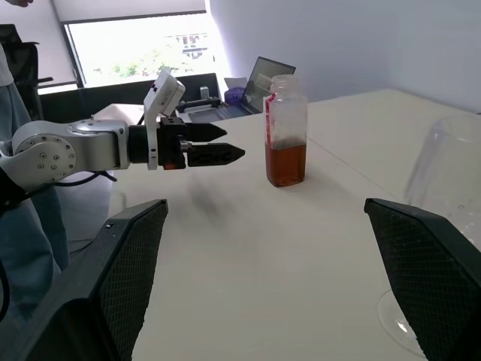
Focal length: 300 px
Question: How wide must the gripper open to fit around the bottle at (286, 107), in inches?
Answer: The bottle at (286, 107) measures 2.2 inches across.

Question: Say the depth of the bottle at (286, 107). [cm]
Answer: The bottle at (286, 107) appears at a camera distance of 39.1 centimetres.

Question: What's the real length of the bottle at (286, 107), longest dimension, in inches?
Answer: Based on the photo, the length of the bottle at (286, 107) is estimated at 6.2 inches.

